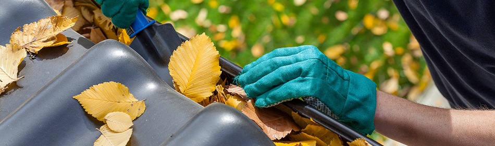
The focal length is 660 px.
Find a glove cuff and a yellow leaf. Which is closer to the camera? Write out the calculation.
Glove cuff: at (360, 104), depth ≈ 100.8 cm
Yellow leaf: at (110, 100), depth ≈ 89.1 cm
Compare the depths: 89.1 < 100.8
Answer: yellow leaf
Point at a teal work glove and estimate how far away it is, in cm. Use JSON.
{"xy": [311, 85], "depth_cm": 96.0}
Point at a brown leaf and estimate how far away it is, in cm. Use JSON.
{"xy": [41, 32], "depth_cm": 98.0}
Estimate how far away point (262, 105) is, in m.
0.95
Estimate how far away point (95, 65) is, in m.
0.90
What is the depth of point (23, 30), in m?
0.99
